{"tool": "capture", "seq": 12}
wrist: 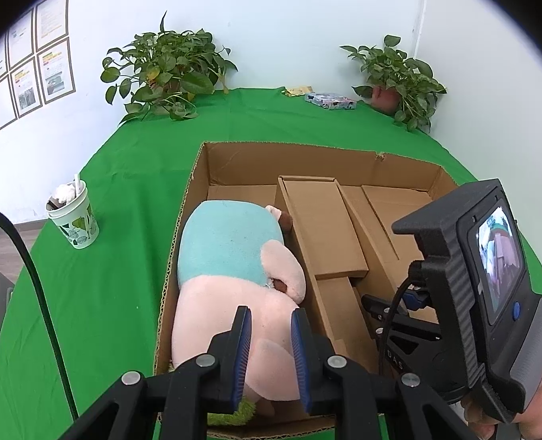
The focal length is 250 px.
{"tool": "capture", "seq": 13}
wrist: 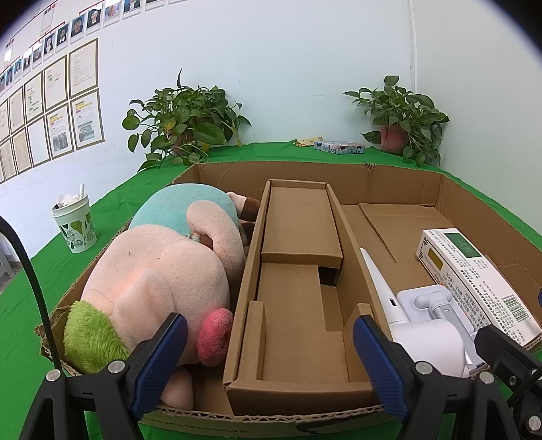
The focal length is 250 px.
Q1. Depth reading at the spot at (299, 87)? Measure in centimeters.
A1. 95.1

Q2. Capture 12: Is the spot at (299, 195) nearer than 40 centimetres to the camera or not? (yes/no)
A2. yes

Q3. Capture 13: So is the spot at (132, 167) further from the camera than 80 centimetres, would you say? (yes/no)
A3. yes

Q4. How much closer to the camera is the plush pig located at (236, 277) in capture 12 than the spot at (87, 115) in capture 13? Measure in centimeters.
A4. 79.0

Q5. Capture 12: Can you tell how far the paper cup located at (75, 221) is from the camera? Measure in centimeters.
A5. 24.4

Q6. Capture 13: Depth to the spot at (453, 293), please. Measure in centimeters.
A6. 17.0

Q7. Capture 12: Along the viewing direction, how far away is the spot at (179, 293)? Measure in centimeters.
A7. 15.9

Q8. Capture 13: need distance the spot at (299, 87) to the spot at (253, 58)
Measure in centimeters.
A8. 23.6

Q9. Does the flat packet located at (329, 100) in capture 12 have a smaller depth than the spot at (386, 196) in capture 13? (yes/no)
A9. no

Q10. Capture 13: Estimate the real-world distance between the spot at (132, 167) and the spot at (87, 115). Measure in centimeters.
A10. 43.0

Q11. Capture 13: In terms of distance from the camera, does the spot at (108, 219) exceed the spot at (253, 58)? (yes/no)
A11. no

